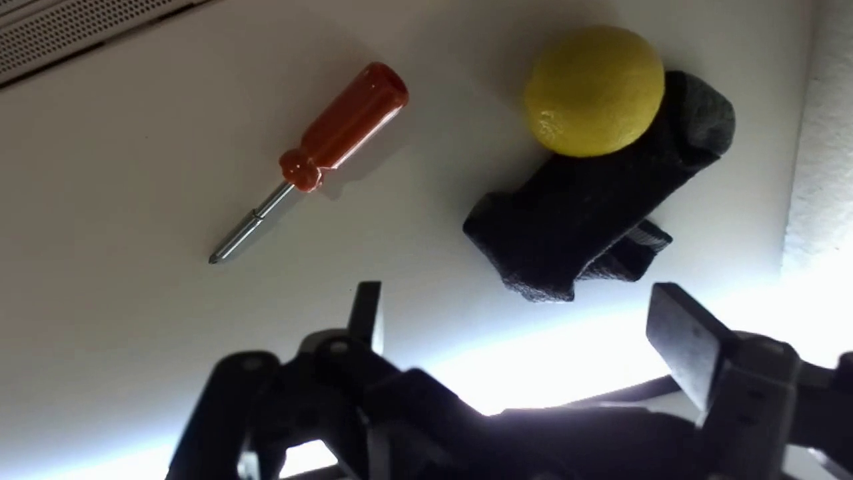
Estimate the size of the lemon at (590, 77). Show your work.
True span ≈ 6.3 cm
Edges: (579, 31), (609, 152)
Span in the image = √((609 - 579)² + (152 - 31)²) = 125 px
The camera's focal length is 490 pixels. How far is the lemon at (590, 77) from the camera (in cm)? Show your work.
Depth = focal length × true span / span in the image = 490 × 6.3 / 125 = 24.7 cm
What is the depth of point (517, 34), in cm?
27.2
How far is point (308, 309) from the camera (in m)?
0.387
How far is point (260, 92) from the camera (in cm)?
27.7
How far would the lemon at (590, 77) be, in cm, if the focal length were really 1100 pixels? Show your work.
Depth = focal length × true span / span in the image = 1100 × 6.3 / 125 = 55.4 cm
